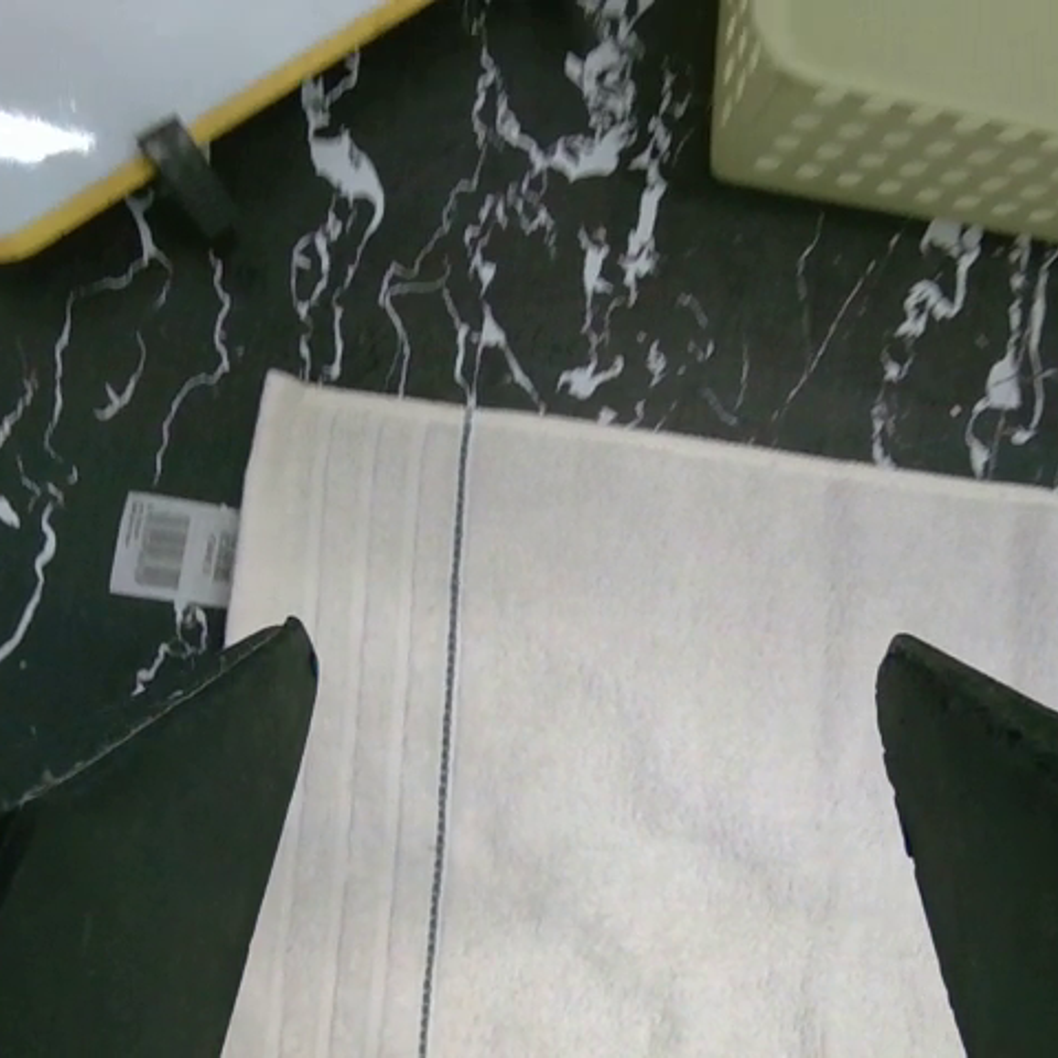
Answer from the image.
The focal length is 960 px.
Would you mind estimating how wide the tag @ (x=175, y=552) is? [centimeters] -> ~3.4 cm
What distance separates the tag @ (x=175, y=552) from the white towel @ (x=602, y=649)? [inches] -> ~5.3 in
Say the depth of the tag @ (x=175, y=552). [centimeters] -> ~28.6 cm
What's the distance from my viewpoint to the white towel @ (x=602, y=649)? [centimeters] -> ~31.2 cm
